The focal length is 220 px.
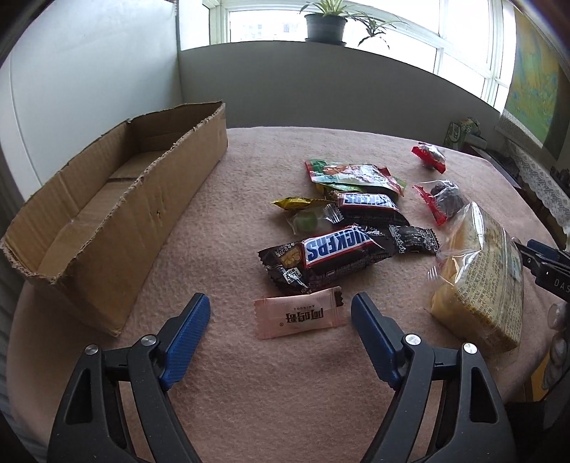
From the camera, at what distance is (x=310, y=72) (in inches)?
22.56

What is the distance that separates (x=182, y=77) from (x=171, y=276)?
74.6 centimetres

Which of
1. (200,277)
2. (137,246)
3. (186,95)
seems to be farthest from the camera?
(186,95)

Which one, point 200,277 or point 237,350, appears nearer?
point 237,350

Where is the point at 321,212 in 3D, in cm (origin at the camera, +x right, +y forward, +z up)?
(2.9, 15.3, 1.7)

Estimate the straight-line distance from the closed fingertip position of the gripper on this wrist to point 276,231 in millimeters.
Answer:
49

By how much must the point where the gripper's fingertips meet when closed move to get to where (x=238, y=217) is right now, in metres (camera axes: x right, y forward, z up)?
(-0.033, 0.042, 0.050)

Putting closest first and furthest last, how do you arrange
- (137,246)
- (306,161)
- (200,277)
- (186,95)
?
(137,246)
(200,277)
(306,161)
(186,95)

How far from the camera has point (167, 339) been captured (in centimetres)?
7.2

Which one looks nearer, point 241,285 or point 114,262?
point 114,262

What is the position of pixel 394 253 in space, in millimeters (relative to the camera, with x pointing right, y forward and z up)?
(77, 133, -11)

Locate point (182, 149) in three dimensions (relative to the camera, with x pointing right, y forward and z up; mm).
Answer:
(-72, 141, 64)

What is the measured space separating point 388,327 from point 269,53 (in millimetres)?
770

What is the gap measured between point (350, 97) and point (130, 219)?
795 millimetres

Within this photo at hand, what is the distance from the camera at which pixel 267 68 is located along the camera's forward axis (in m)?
0.56

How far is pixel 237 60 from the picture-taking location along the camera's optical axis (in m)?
0.53

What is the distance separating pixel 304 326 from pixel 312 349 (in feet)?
0.04

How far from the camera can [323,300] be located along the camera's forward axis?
0.11 metres

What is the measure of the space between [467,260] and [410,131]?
0.89 metres

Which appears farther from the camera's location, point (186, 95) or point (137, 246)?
point (186, 95)

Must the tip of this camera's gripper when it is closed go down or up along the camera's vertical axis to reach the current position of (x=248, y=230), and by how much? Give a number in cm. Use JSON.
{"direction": "up", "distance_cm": 3.9}

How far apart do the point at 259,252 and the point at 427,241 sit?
0.13 meters

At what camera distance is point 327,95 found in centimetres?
63.5

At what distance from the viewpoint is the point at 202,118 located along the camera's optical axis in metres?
0.24

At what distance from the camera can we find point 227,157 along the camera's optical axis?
0.807 ft

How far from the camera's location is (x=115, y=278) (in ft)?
0.30

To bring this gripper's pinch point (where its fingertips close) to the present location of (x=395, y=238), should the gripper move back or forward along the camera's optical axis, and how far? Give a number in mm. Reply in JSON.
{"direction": "forward", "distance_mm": 20}
